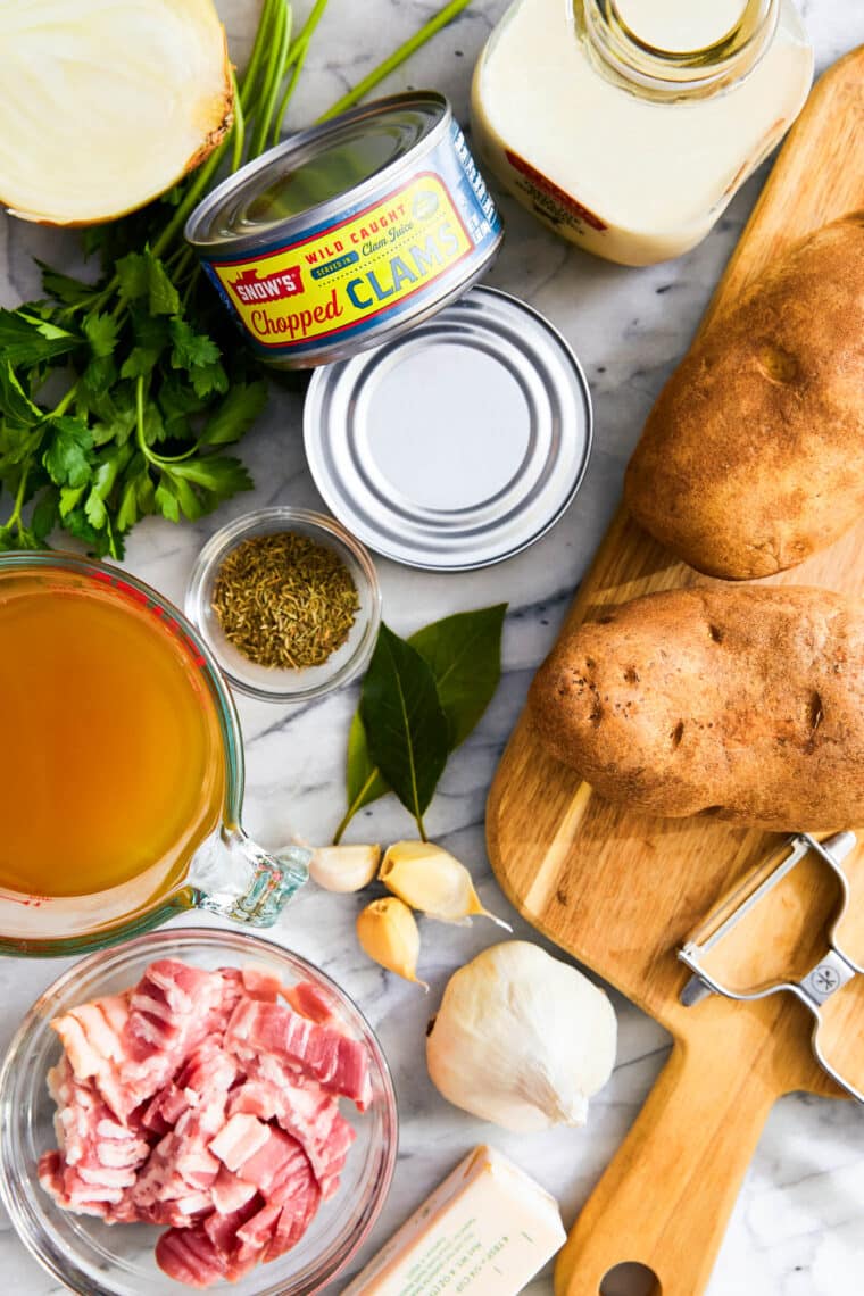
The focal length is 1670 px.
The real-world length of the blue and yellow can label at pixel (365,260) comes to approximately 0.077 m.
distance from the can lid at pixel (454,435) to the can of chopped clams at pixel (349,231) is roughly 0.087 m
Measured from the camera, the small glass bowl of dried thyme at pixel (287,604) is 0.520 m away.
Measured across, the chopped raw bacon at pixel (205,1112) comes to 0.104 m.
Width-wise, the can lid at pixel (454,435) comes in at 0.089 m.
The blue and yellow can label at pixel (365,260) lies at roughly 0.458 m from the camera.
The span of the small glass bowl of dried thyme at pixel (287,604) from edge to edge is 0.061 m.
